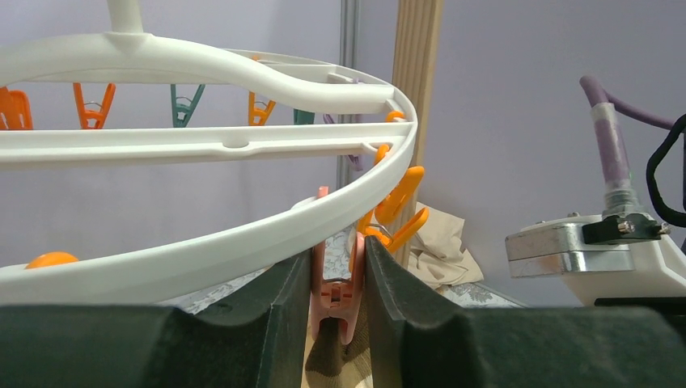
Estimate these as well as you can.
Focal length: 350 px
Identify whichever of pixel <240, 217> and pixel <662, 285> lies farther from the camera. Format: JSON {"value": "pixel <240, 217>"}
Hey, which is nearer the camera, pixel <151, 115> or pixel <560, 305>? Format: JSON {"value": "pixel <151, 115>"}
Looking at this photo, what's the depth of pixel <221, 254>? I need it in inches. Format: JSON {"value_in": 3.9}
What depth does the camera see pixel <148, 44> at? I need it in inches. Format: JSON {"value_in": 7.6}
